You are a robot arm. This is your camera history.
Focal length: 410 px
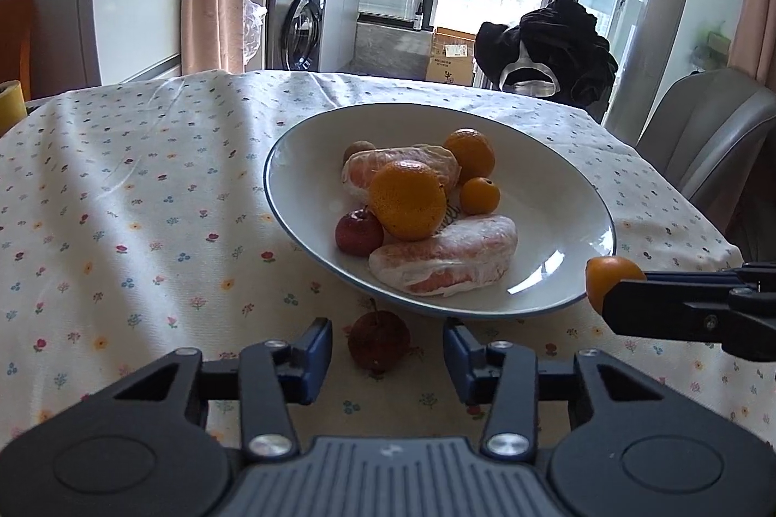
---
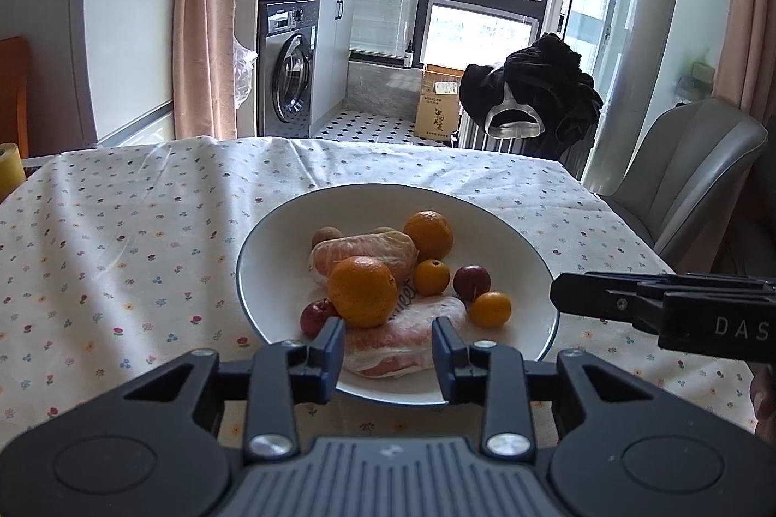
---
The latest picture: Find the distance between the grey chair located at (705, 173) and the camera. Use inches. The camera is 29.4 in from the grey chair located at (705, 173).
